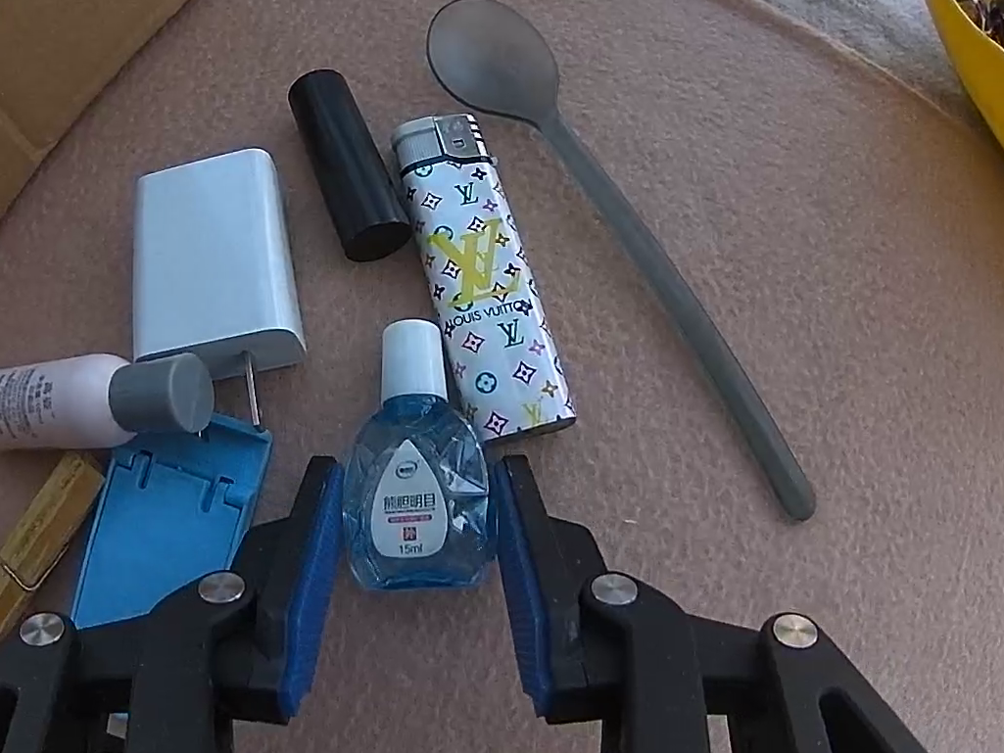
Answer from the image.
**Question:** Listing the white power bank and the patterned lighter by position from left to right, someone accidentally reversed the order. Which ended up last, the patterned lighter or the white power bank?
**Answer:** the white power bank

**Question:** If a gripper meant to grasp the leftmost of the patterned lighter or the white power bank in the image slipped onto the other one, which did it end up grasping?
**Answer:** the patterned lighter

